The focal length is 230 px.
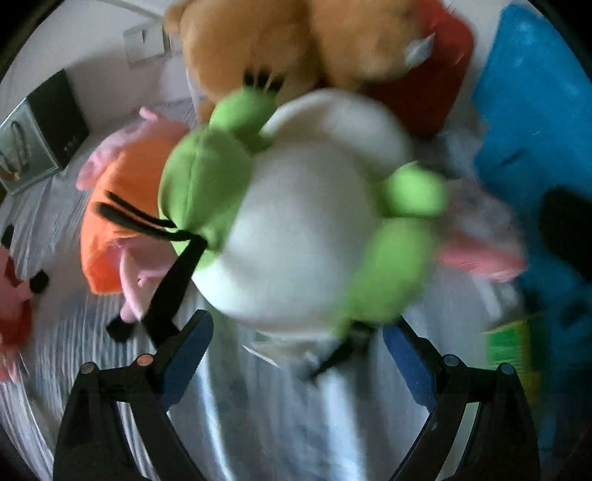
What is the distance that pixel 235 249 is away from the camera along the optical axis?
8.3 centimetres

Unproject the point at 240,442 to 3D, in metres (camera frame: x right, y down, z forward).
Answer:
(-0.035, 0.125, 0.106)

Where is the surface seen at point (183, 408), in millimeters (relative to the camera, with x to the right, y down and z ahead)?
(-75, 107, 113)

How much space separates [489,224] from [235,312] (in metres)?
0.21

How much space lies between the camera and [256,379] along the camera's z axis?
0.13 m

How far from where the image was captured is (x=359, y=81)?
126 millimetres

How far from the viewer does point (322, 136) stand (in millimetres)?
124

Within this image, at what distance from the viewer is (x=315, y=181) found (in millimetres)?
87

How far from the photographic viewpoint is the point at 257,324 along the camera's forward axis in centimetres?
9.3

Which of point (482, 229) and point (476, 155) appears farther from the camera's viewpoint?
point (476, 155)

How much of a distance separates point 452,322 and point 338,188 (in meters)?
0.16

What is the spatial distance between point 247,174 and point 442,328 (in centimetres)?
18.2

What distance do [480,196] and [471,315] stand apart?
0.12 metres

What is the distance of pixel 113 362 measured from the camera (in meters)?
0.12

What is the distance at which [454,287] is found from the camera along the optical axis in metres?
0.17

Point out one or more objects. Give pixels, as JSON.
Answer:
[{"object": "green box", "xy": [514, 348]}]

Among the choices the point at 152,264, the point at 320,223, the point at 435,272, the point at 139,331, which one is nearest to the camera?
the point at 320,223

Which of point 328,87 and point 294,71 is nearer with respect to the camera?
point 294,71
